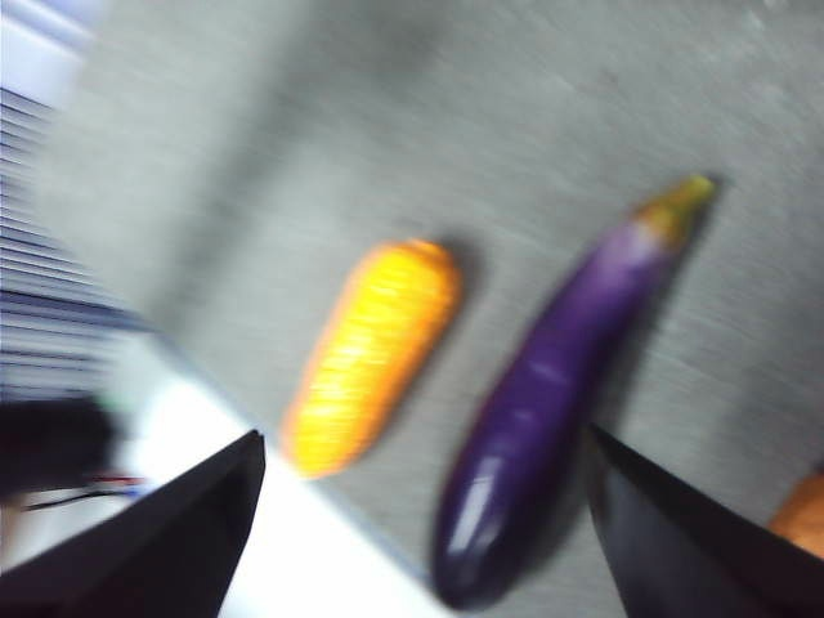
Input: From the wrist camera view, is the purple eggplant near (510, 466) on the gripper's left side? (Y/N)
Output: N
Input: How far forward until the jaws are level with the purple eggplant near (510, 466)?
Output: 0.084 m
